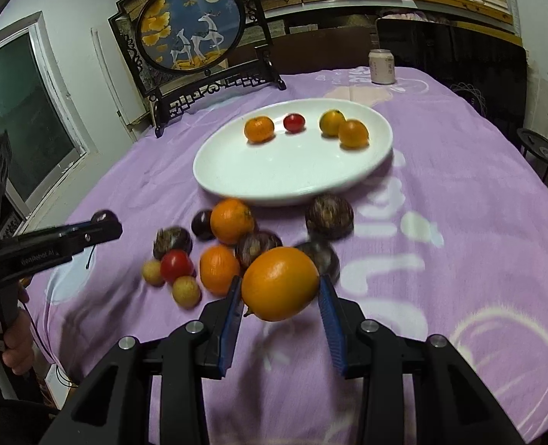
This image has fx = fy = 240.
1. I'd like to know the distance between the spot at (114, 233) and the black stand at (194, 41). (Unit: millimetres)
591 millimetres.
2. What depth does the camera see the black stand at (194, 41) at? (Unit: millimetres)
479 millimetres.
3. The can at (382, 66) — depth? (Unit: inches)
16.9 inches.
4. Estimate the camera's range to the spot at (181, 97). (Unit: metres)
0.590 metres.
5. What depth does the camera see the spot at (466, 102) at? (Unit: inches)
11.9 inches.
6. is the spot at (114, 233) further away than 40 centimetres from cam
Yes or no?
No.
